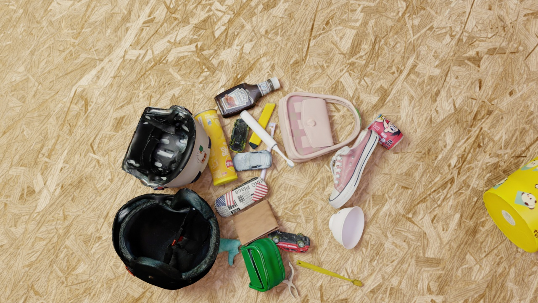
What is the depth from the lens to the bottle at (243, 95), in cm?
114.5
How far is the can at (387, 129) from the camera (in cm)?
110.5
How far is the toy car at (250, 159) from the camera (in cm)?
111.2
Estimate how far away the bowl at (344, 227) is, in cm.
106.6
